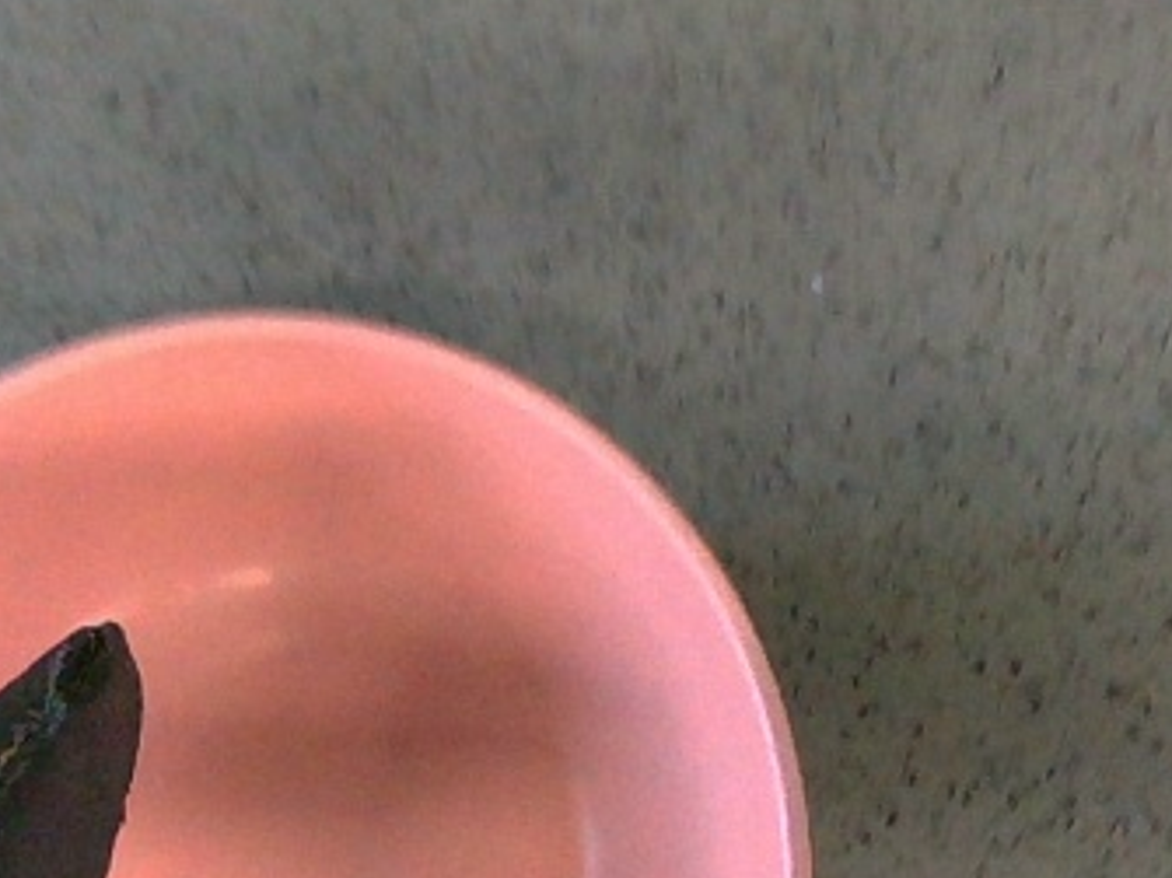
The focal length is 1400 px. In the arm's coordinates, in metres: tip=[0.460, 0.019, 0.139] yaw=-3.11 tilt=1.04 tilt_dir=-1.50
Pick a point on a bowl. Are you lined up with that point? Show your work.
Bowl: at (299, 536)
Going straight down, the gripper lands at: (646, 874)
Error right in the image ≈ -0.050 m
Error up in the image ≈ 0.045 m
Image right, in the arm's axes = (cos(yaw), sin(yaw)) = (cos(-3.11), sin(-3.11)) = (-1.000, -0.032)
Image up, in the arm's axes = (-sin(yaw), cos(yaw)) = (0.032, -1.000)
Move = error right * image right + error up * image up = -0.050 * (-1.000, -0.032) + 0.045 * (0.032, -1.000) = (0.051, -0.043) m
Goal = tip + move = (0.460, 0.019) + (0.051, -0.043) = (0.511, -0.024) m
Length of the move = sqrt(0.051^2 + (-0.043)^2) = 0.067 m
Lined up (within 0.02 m)? 0.067 >= 0.02, so no
